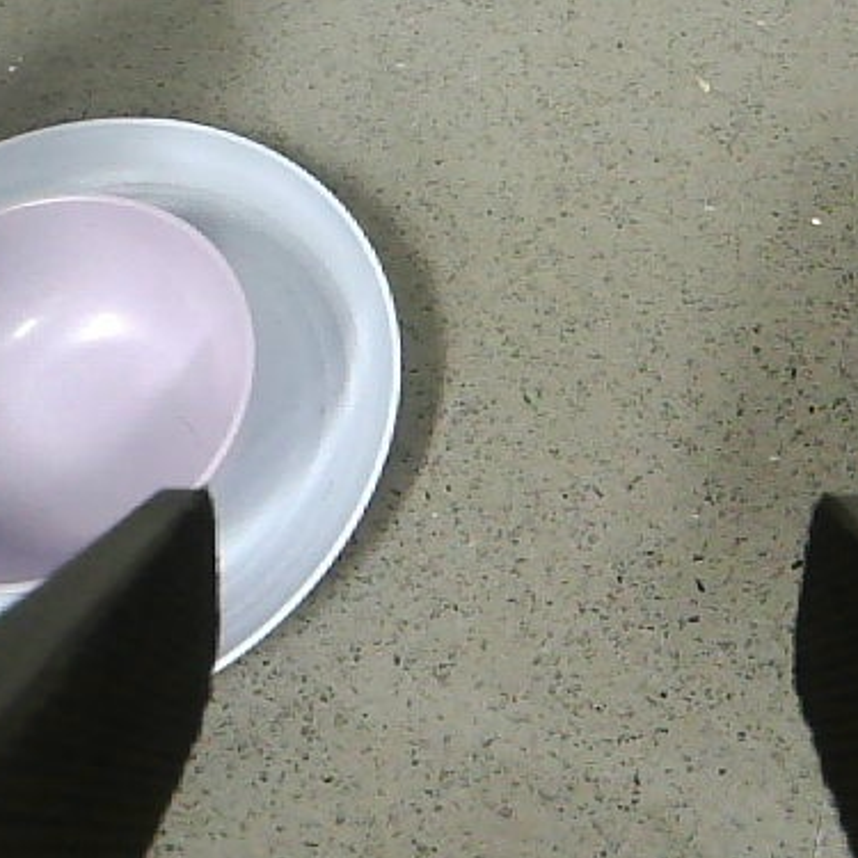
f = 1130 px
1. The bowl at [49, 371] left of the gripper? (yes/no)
Yes
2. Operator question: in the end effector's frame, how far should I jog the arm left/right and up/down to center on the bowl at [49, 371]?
Left: 0.166 meters, down: 0.104 meters
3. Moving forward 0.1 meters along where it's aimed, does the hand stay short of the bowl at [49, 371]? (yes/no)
Yes
